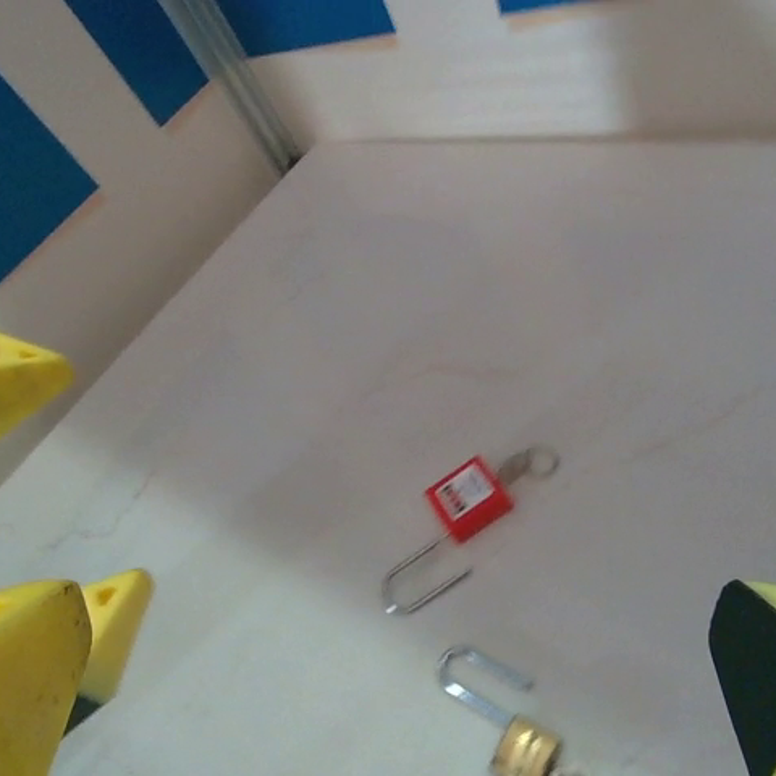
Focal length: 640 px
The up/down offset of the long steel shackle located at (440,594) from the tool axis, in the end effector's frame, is 22.1 cm down.
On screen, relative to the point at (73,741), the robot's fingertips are higher.
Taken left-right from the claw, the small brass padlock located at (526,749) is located 6.5 cm right.
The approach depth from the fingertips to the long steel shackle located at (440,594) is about 22.8 cm.
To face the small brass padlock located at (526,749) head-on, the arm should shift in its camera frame down.
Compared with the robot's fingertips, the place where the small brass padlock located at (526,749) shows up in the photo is lower.
